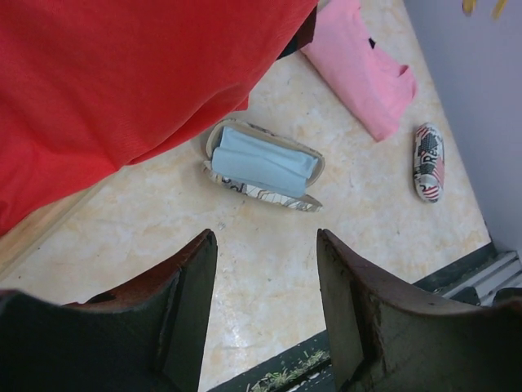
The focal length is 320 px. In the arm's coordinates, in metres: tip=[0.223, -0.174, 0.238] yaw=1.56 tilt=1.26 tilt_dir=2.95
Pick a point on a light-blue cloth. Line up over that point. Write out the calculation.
Light-blue cloth: at (243, 158)
Where the gripper would land: (166, 278)
Offset right in the image: about 0.073 m
Offset up in the image: about 0.146 m
Image right, in the arm's axes = (cos(yaw), sin(yaw)) = (cos(1.56), sin(1.56)) = (0.011, 1.000)
Image up, in the arm's axes = (-sin(yaw), cos(yaw)) = (-1.000, 0.011)
Move = offset right * image right + offset up * image up = 0.073 * (0.011, 1.000) + 0.146 * (-1.000, 0.011) = (-0.145, 0.075) m
Target = tip + move = (0.223, -0.174) + (-0.145, 0.075) = (0.078, -0.099) m
Distance to move = sqrt((-0.145)^2 + 0.075^2) = 0.163 m
Already lined up (within 0.02 m)? 0.163 >= 0.02, so no
